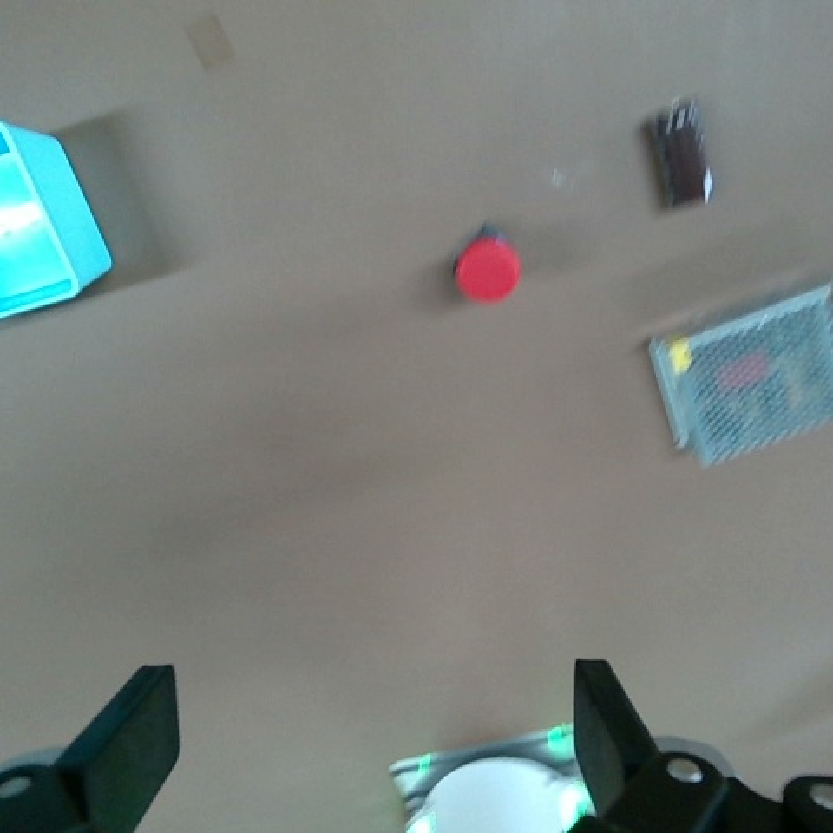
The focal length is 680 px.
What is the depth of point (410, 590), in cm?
59.1
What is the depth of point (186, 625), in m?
0.608
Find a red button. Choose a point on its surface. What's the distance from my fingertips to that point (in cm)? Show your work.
Where the fingertips would meet: at (379, 678), depth ≈ 16.4 cm
Red button: at (488, 269), depth ≈ 41.2 cm
Ahead = object depth − fingertip depth = 41.2 − 16.4 = 24.8 cm
Right of the fingertips ≈ 5.1 cm
Down from the fingertips ≈ -15.7 cm
Total distance = √(ahead² + right² + down²) = √(24.8² + 5.1² + (-15.7)²) = 29.8 cm
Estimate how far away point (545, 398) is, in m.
0.523
